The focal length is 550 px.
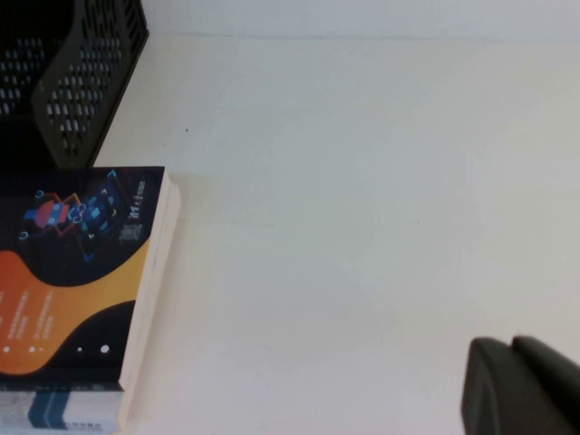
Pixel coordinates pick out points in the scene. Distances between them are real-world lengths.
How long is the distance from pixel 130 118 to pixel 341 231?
0.813 feet

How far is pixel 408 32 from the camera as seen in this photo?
612 mm

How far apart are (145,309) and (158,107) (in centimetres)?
25.5

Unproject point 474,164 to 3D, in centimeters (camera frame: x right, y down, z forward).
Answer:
(16.5, -5.8, 48.9)

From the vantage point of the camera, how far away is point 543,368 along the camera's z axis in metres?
0.098

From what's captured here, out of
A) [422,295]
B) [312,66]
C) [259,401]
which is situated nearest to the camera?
[259,401]

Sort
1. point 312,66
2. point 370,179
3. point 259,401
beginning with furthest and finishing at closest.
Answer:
point 312,66 > point 370,179 > point 259,401

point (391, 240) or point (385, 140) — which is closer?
point (391, 240)

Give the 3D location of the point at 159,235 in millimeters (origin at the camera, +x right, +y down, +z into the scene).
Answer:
(-94, 4, 404)

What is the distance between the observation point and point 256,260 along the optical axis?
428 millimetres

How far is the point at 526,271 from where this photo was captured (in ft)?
1.362

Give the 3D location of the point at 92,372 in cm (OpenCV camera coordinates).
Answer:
(-11.2, 8.2, 32.0)

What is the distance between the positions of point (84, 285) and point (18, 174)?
0.126 meters

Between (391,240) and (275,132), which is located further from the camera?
(275,132)

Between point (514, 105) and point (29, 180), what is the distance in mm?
440

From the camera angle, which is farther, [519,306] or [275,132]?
[275,132]

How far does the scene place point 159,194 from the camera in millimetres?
406

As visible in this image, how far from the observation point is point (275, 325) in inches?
15.39

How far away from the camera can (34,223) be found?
391mm

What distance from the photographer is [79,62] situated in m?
0.469

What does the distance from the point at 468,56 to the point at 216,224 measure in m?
0.340

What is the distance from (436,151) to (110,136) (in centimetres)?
30.6

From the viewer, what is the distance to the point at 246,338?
0.385 meters
